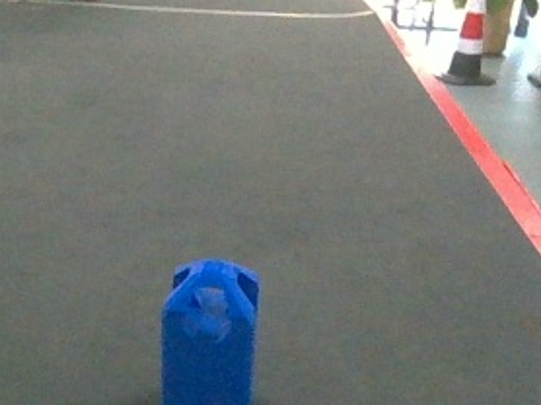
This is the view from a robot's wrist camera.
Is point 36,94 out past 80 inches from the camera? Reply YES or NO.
NO.
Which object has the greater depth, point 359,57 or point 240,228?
Point 359,57.
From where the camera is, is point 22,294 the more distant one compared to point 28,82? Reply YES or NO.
NO.
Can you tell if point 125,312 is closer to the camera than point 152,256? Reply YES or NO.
YES.
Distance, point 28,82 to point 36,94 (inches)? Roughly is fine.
2 inches.
